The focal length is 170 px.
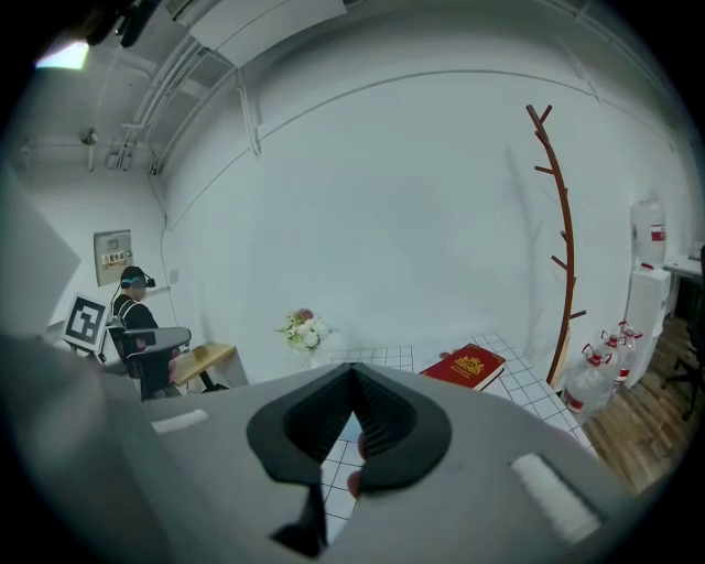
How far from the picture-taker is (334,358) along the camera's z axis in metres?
0.793

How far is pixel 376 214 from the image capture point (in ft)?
2.308

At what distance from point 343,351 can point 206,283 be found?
1338mm

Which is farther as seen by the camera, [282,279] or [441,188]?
[282,279]

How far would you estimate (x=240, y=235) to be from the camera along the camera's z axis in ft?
3.141

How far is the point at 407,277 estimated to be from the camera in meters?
0.719

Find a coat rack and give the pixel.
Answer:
(567, 220)

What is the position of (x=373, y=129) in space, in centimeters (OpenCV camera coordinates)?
(10.3, -71.8, 61.7)

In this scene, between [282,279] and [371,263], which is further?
[282,279]

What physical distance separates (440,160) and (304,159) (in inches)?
26.10

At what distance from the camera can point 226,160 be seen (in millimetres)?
888

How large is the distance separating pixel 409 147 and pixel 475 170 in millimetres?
308

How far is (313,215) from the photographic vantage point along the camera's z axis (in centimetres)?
78.7

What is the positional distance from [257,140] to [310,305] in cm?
110.9

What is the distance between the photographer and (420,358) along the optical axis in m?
0.635

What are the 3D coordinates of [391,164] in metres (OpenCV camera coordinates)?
(0.175, -0.518, 0.638)

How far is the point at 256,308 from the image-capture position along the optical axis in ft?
3.414
